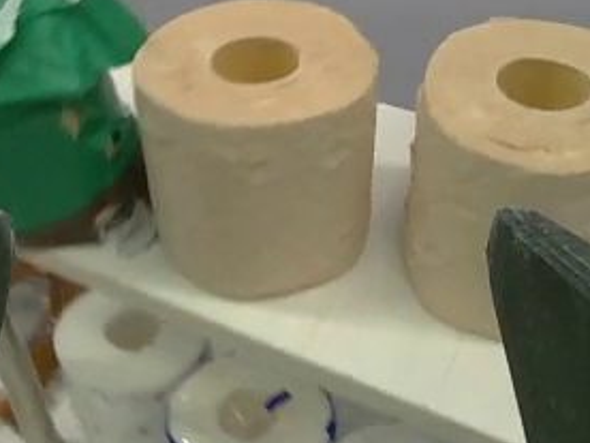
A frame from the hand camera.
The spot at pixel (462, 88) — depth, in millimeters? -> 356
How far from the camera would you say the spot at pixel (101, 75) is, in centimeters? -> 37.9
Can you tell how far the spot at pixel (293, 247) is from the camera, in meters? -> 0.393
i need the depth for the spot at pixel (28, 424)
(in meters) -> 0.647
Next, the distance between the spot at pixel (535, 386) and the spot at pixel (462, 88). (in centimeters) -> 24.5
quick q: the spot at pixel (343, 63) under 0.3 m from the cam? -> No
